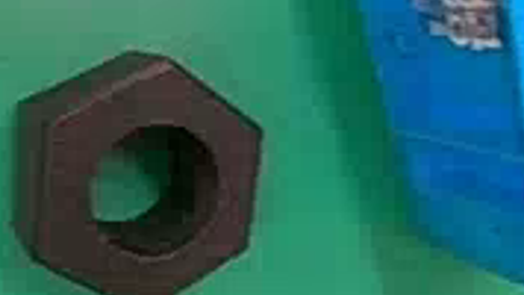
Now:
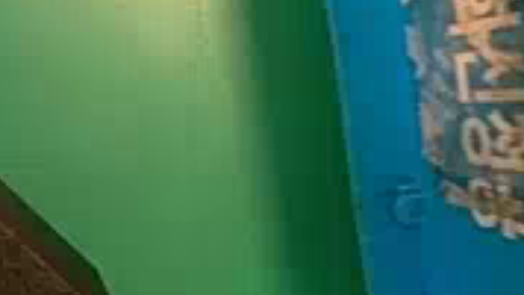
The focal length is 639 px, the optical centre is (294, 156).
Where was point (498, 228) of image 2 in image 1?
[470, 45]
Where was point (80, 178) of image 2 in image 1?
[195, 56]
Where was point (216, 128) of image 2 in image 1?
[272, 7]
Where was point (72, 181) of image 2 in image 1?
[190, 58]
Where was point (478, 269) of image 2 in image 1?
[457, 73]
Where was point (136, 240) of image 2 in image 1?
[235, 92]
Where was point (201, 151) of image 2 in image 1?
[266, 25]
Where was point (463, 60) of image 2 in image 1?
out of view
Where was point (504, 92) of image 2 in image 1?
out of view
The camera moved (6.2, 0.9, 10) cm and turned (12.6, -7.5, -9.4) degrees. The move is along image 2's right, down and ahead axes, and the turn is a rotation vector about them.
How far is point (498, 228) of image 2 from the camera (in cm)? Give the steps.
In image 1: (470, 45)
Lens distortion: small
With the camera's turn undone = (470, 45) rotated by (-12.6, 7.5, 9.4) degrees = (567, 223)
Parallax in x = 567 - 498 = 69 px
Pixels from centre = 567 - 294 = 273 px
Depth = (focal length * move right - pixels from centre * move ahead) / parallax = (639 * 6.2 - 273 * 10) / 69 = (3961.8 - 2730) / 69 = 1231.8 / 69 = 17.9 cm
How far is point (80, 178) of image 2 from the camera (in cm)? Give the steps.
In image 1: (195, 56)
Lens distortion: small
With the camera's turn undone = (195, 56) rotated by (-12.6, 7.5, 9.4) degrees = (286, 190)
Parallax in x = 286 - 80 = 206 px
Pixels from centre = 286 - 294 = -8 px
Depth = (focal length * move right - pixels from centre * move ahead) / parallax = (639 * 6.2 - (-8) * 10) / 206 = (3961.8 - (-80)) / 206 = 4041.8 / 206 = 19.6 cm
